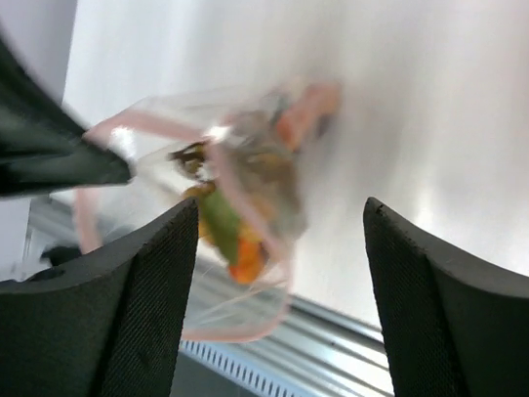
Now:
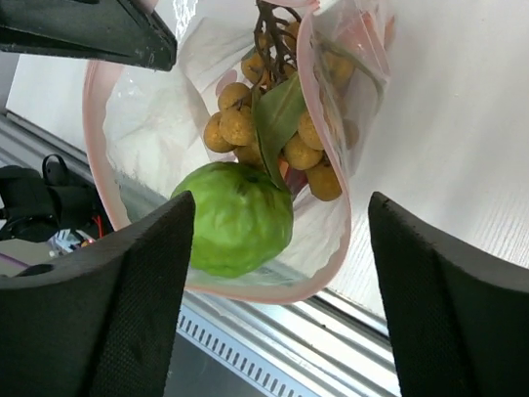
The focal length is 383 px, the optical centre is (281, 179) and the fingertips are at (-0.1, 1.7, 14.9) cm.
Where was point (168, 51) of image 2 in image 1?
[123, 173]
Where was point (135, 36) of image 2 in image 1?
[99, 168]
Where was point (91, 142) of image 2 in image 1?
[87, 239]
